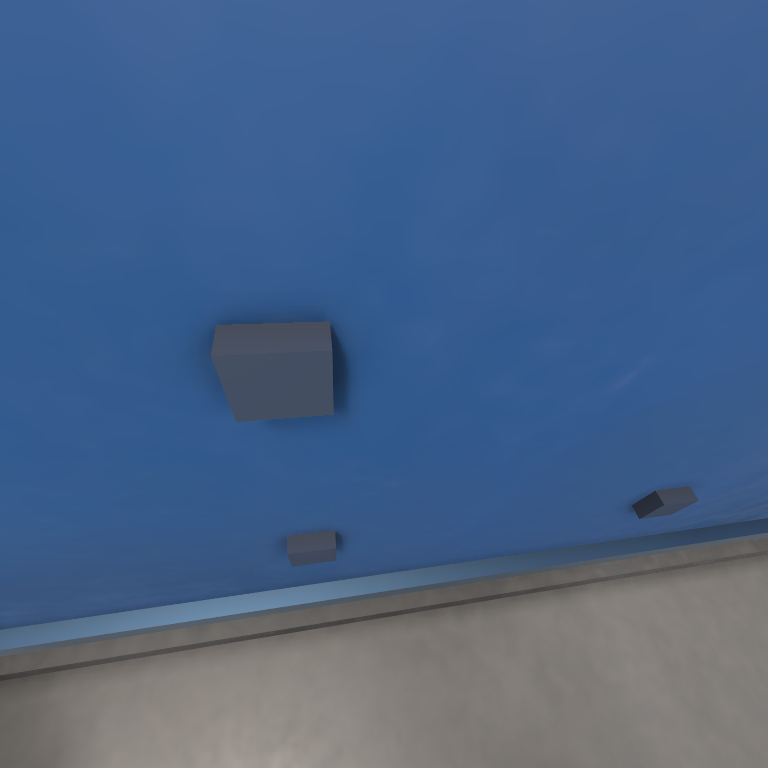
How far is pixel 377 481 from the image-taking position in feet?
0.858

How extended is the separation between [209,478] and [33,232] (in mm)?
154

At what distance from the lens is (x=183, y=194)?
10.0 centimetres

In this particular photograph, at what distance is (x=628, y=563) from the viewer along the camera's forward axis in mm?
1055

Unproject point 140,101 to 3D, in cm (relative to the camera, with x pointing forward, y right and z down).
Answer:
(8.3, -5.4, -6.2)

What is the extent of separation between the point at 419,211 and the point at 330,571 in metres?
0.430

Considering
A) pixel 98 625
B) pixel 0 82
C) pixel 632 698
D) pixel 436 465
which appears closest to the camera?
pixel 0 82

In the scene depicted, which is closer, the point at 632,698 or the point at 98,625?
the point at 98,625

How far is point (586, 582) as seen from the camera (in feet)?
3.487

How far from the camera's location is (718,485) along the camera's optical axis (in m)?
0.402

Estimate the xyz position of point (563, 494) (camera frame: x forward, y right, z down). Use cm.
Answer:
(34.6, 16.4, 10.1)

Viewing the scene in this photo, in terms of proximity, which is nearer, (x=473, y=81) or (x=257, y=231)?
(x=473, y=81)

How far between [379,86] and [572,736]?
1272 millimetres

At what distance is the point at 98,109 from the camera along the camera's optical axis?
0.274 ft

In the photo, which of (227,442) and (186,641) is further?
(186,641)

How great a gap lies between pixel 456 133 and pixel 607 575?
4.090ft

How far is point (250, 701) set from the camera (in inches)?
34.24

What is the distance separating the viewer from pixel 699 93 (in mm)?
99

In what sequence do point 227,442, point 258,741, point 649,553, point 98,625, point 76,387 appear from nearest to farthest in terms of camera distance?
point 76,387 < point 227,442 < point 98,625 < point 649,553 < point 258,741

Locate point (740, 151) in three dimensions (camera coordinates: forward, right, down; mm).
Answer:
(114, 107, -70)

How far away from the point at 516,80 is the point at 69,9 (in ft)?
0.305

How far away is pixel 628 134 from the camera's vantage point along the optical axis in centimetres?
10.5

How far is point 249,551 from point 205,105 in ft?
1.115
